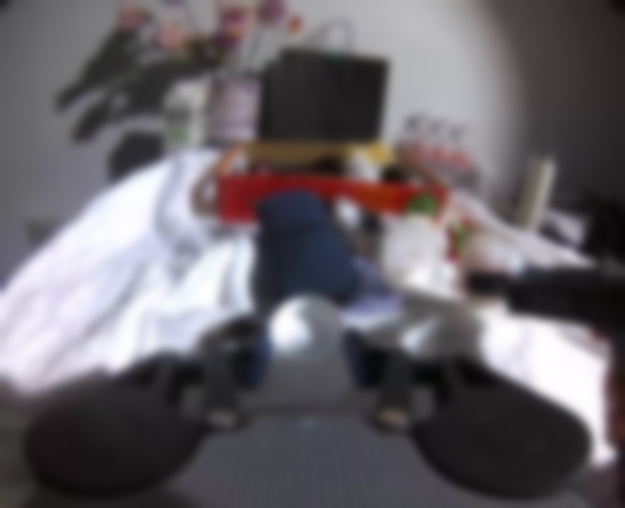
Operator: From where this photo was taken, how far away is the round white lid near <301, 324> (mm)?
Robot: 152 mm, roughly.
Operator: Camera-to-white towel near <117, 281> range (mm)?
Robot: I'd say 215 mm.
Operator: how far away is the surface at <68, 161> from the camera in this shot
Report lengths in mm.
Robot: Looks like 655 mm.
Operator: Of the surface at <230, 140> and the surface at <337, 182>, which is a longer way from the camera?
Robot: The surface at <230, 140> sits farther back.
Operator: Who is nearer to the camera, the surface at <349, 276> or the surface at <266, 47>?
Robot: That would be the surface at <349, 276>.
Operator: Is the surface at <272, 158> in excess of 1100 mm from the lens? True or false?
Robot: false
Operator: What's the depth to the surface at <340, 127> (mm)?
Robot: About 578 mm.
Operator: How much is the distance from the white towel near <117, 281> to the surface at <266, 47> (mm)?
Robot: Roughly 644 mm.
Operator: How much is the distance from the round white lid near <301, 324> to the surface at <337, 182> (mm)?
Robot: About 246 mm apart.
